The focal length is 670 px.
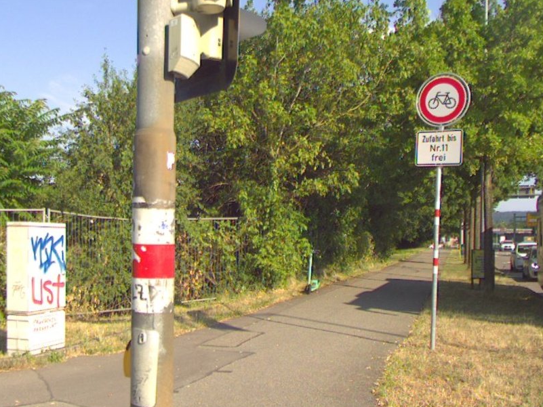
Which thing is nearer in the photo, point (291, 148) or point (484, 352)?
point (484, 352)

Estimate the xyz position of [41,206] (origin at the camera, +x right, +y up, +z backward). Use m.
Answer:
(-3.90, -0.04, -11.03)

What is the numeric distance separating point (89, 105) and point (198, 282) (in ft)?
15.2

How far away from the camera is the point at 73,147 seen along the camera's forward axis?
13819 millimetres

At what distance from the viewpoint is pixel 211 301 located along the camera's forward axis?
14937 mm

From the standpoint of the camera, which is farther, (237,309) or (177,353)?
(237,309)

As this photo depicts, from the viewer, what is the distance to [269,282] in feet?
53.6

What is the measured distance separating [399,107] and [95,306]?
7773 millimetres

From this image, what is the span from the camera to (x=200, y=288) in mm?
16094

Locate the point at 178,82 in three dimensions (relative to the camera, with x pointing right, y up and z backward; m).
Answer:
(-0.49, 0.61, -3.52)

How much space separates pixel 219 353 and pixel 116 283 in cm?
524

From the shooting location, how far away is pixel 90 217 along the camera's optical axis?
1236cm

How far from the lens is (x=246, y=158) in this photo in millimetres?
18850

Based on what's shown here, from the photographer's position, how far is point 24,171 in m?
12.1

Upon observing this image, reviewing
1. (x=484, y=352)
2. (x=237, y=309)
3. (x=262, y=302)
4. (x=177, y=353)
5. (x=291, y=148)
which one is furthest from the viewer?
(x=291, y=148)

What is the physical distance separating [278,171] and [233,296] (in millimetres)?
3478

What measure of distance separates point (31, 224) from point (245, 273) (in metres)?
6.14

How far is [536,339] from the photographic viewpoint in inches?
396

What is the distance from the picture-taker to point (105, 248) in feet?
41.5

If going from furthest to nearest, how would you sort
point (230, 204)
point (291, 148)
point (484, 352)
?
point (230, 204) > point (291, 148) > point (484, 352)

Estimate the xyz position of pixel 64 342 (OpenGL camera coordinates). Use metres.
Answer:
(-2.47, -1.59, -7.70)

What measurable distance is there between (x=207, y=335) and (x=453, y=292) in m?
10.4

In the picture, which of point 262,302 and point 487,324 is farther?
point 262,302
